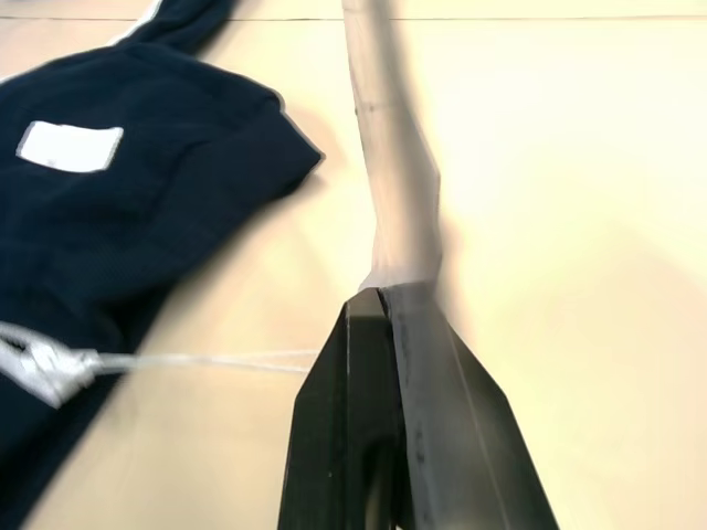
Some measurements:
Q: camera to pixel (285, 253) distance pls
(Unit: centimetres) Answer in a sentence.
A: From the viewpoint of this photo, pixel (285, 253) is 19.4 cm away.
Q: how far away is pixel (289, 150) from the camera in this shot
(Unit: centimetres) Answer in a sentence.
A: The distance from the camera to pixel (289, 150) comes out to 20.6 cm.
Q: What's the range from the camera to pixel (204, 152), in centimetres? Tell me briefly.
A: The depth of pixel (204, 152) is 20.5 cm.
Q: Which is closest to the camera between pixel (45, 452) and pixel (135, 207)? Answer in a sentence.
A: From the camera's viewpoint, the closer of pixel (45, 452) and pixel (135, 207) is pixel (45, 452).
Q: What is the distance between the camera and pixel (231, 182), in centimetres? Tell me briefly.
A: The camera is separated from pixel (231, 182) by 20.0 cm.
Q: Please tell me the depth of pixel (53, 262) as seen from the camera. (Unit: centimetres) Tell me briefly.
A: Pixel (53, 262) is at a depth of 17.9 cm.
